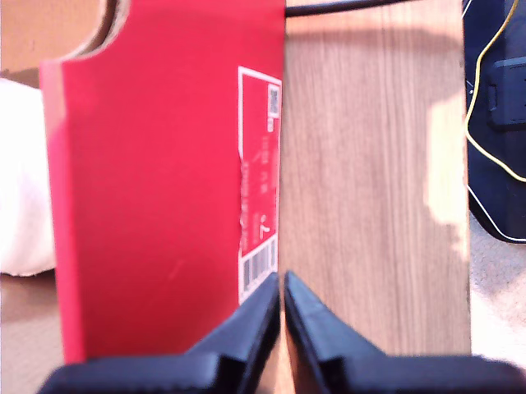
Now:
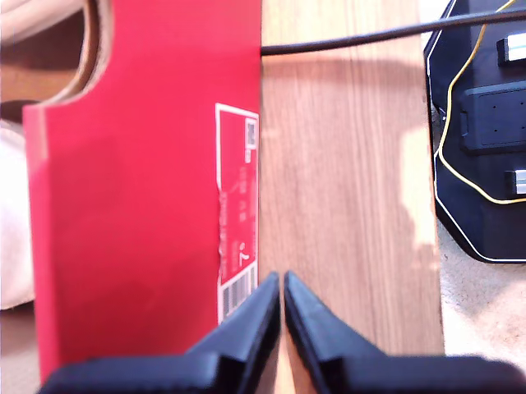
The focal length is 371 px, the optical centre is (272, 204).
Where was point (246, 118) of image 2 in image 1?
[269, 84]
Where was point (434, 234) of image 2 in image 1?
[465, 208]
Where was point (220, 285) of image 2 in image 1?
[241, 257]
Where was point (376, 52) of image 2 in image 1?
[411, 12]
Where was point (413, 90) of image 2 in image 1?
[450, 54]
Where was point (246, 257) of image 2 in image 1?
[267, 229]
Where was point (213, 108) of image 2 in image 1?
[235, 72]
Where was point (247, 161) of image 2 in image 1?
[270, 130]
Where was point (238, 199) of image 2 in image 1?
[260, 169]
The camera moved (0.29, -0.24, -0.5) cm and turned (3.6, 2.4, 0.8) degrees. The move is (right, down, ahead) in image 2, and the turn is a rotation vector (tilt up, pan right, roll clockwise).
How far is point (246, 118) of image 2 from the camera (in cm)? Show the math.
Same point in image 1: (269, 84)
Lens distortion: small
Corrected for the turn = (269, 84) rotated by (-3.6, -2.4, -0.8) degrees = (252, 109)
Shift in y = 109 - 118 = -9 px, too small to triangulate
Estimated depth ~ 16.1 cm
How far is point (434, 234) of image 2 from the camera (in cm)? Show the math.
Same point in image 1: (465, 208)
Lens distortion: small
Corrected for the turn = (465, 208) rotated by (-3.6, -2.4, -0.8) degrees = (446, 228)
Shift in x = 446 - 434 = 12 px
Pixels from centre = 446 - 272 = 174 px
Depth = (focal length * move right - pixels from centre * move ahead) / shift = (371 * 0.29 - 174 * (-0.5)) / 12 = (107.59 - (-87)) / 12 = 194.59 / 12 = 16.2 cm
